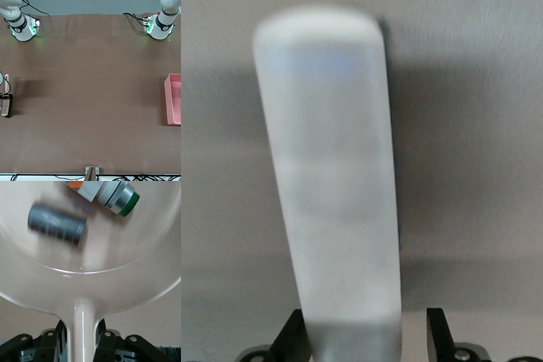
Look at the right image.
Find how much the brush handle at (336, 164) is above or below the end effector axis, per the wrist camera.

Up: 77 mm.

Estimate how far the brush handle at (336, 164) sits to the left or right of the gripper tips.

Left: 7 mm.

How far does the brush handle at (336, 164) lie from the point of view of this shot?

113 mm.

